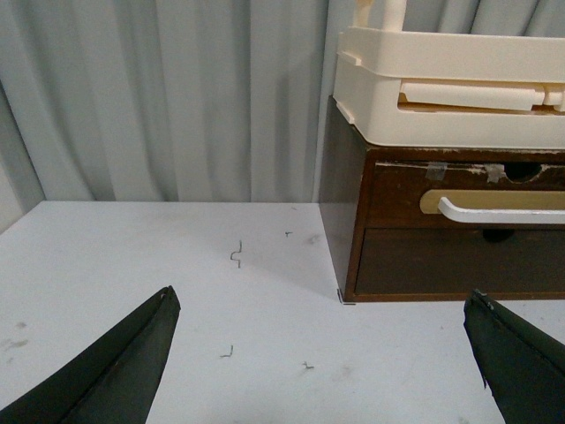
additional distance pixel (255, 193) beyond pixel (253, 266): 16 cm
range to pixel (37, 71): 56 cm
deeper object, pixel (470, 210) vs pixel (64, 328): pixel (64, 328)
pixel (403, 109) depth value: 34 cm
